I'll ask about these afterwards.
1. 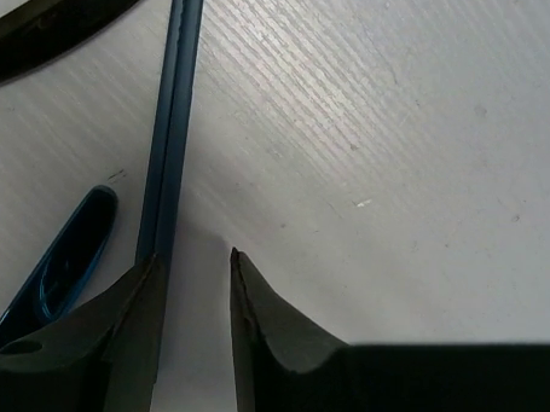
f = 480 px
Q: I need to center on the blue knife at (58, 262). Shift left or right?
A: left
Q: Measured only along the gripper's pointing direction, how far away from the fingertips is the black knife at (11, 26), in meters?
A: 0.049
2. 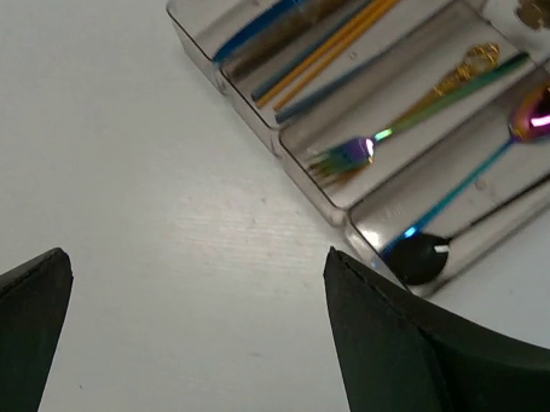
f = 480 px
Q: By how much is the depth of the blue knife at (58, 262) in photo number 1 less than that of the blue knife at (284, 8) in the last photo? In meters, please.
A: 0.278
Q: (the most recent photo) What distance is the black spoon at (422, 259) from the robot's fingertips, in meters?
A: 0.267
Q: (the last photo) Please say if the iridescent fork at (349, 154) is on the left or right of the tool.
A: right
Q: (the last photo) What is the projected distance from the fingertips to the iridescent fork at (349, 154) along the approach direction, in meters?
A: 0.207
